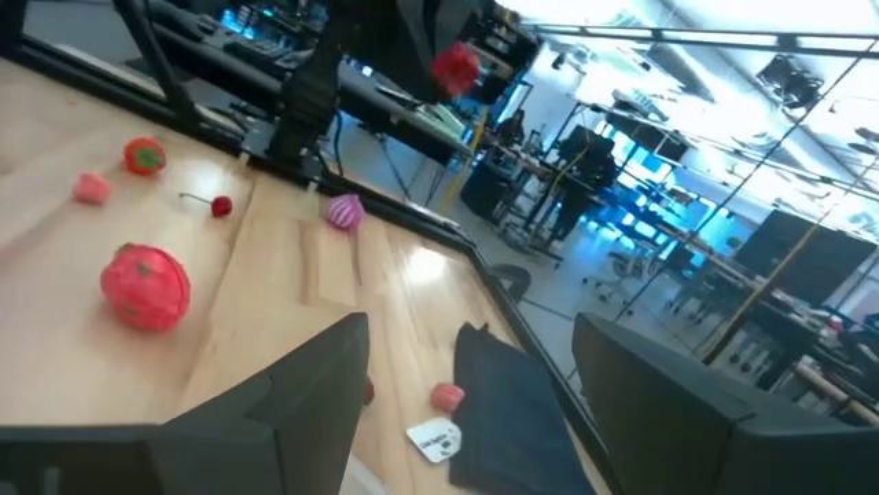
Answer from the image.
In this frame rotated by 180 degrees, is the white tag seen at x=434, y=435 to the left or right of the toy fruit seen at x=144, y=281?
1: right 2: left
2
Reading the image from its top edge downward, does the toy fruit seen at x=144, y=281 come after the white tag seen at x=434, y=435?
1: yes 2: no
2
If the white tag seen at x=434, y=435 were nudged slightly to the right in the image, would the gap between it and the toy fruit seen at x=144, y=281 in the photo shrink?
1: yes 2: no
2
